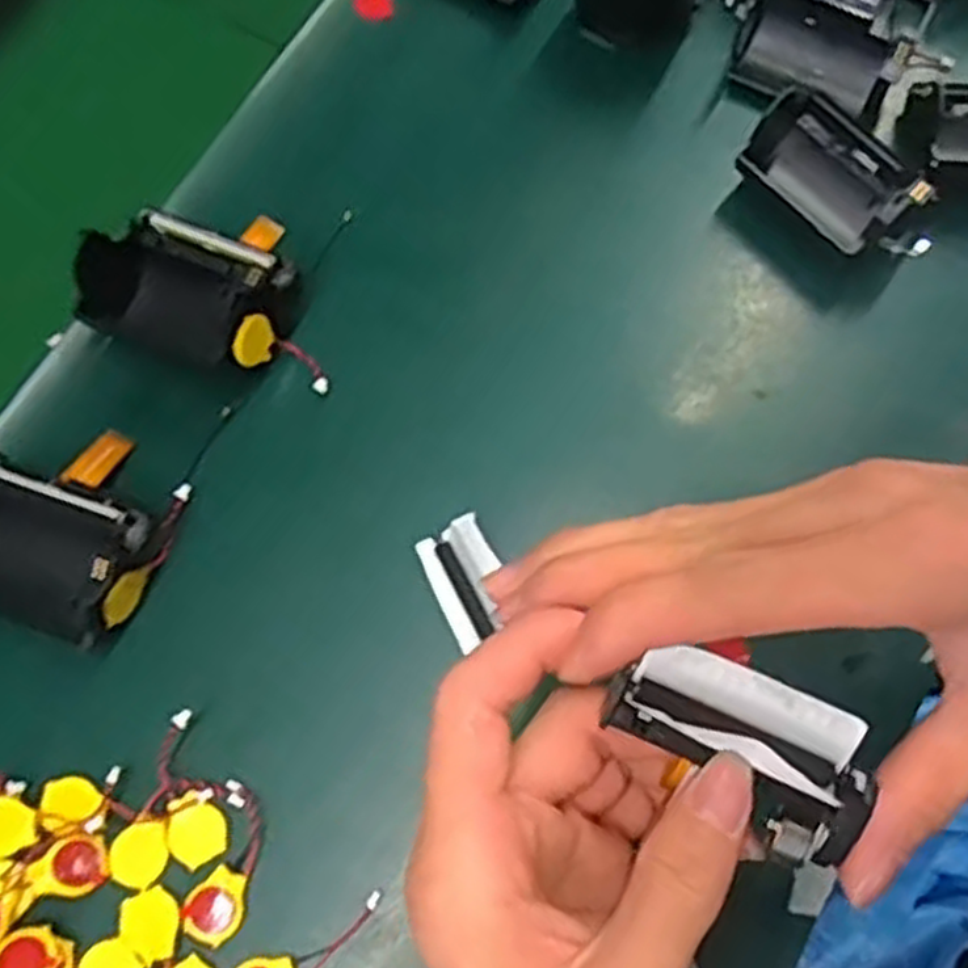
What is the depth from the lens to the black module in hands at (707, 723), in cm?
24.0
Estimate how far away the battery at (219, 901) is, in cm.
33.8
